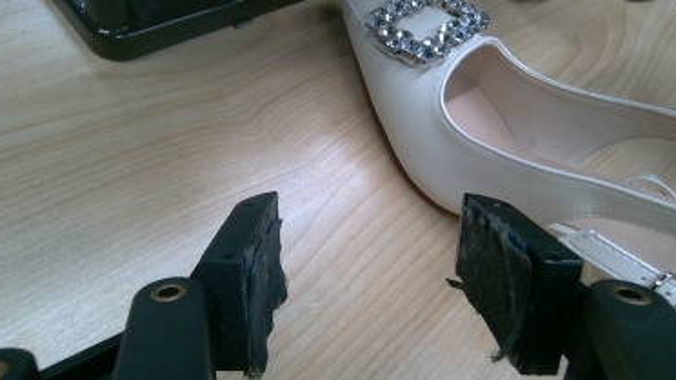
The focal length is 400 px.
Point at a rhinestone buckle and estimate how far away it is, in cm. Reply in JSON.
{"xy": [417, 51], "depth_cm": 17.3}
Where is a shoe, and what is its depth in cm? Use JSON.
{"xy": [502, 135], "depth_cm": 22.9}
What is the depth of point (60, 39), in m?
0.164
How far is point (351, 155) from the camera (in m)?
0.191
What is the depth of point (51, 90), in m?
0.155
